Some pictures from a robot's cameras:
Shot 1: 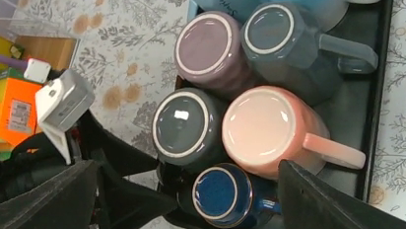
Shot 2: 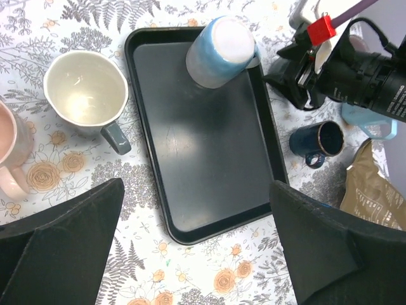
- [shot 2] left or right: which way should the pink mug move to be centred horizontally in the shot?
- right
